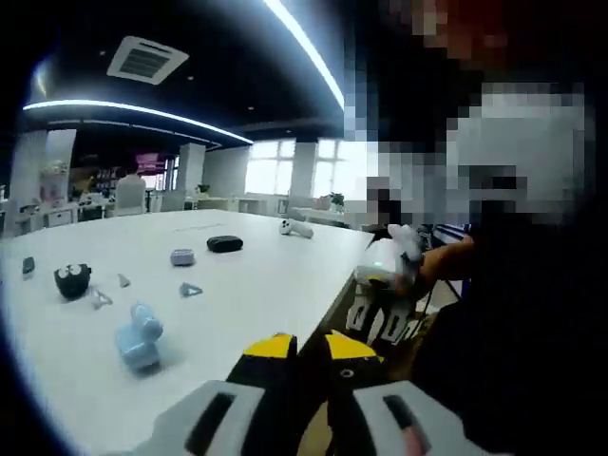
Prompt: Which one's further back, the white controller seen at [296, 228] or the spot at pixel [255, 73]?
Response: My answer is the spot at pixel [255, 73].

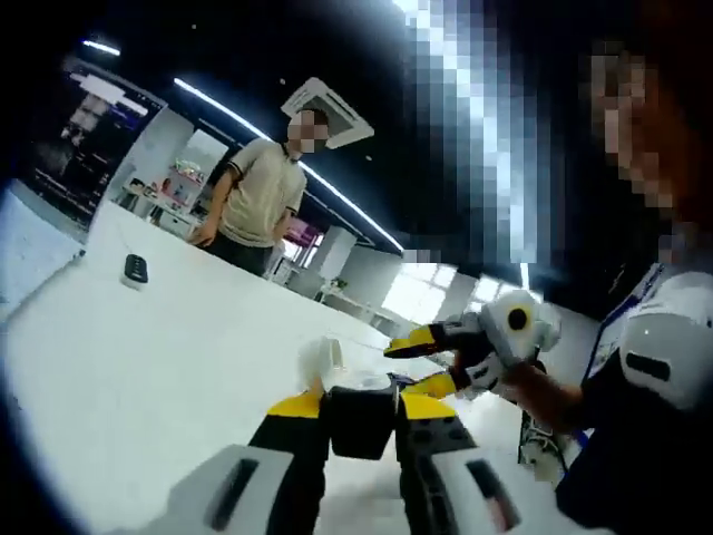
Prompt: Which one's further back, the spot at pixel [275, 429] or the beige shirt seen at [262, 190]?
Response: My answer is the beige shirt seen at [262, 190].

